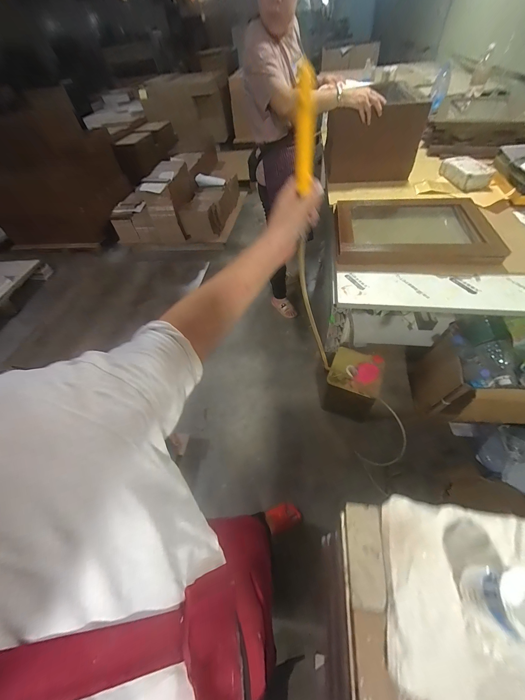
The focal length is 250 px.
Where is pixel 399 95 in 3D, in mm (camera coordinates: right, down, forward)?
(631, -1176, 1176)

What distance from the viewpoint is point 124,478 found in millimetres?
183

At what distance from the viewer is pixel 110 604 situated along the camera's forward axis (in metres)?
0.146

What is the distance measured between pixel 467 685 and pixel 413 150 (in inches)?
59.18

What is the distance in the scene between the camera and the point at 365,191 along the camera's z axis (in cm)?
115.6

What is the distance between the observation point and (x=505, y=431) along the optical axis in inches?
51.46

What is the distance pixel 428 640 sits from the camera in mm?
309

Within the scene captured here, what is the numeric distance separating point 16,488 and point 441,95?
2.732 metres

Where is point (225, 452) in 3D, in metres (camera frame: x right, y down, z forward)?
(-0.205, 0.565, 1.402)

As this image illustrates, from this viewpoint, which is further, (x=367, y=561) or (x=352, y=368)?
(x=352, y=368)

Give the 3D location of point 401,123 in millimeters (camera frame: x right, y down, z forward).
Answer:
(545, -887, 998)

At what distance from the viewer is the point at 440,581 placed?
1.124 feet

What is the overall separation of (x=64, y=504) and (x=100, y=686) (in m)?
0.089

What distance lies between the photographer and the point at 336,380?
1.237 metres

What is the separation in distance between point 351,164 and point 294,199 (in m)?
1.028

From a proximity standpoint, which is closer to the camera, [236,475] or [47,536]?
[47,536]

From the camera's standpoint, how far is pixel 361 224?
39.73 inches

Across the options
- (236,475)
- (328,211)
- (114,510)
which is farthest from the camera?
(328,211)

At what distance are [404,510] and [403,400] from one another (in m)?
1.249

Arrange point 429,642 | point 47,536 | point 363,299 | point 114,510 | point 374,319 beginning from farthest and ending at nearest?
point 374,319, point 363,299, point 429,642, point 114,510, point 47,536

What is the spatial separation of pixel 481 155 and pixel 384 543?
1824mm

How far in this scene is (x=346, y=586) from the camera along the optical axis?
1.190 ft
